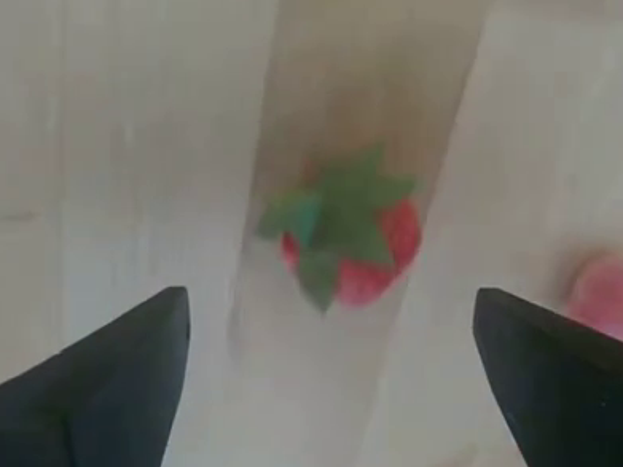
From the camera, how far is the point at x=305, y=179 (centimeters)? 13.0cm
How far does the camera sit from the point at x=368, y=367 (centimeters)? 15.8cm
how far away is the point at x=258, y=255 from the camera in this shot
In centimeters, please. 13.7cm
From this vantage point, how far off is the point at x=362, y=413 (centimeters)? 16.5cm
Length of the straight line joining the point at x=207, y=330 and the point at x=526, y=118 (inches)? 4.0in
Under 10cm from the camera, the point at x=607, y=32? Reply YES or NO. NO
